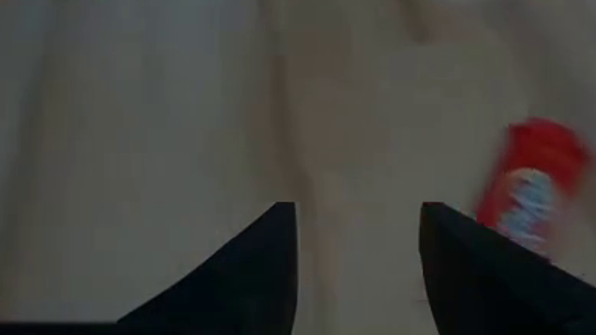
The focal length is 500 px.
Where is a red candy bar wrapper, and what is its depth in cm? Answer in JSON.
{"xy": [543, 165], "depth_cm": 20.4}
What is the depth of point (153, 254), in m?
0.206
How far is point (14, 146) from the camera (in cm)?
24.4
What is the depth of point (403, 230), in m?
0.204
